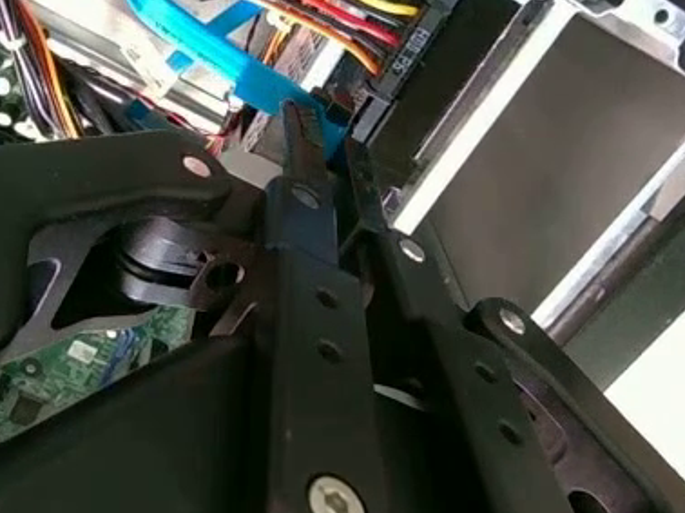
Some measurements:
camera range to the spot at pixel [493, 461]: 3.3 inches
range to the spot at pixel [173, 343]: 14.0 inches
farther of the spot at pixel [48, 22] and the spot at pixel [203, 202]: The spot at pixel [48, 22]
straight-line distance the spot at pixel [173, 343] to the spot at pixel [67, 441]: 11.6 inches
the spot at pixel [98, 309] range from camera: 4.4 inches
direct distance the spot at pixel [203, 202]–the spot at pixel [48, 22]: 9.3 inches
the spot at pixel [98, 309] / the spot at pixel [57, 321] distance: 0.3 inches
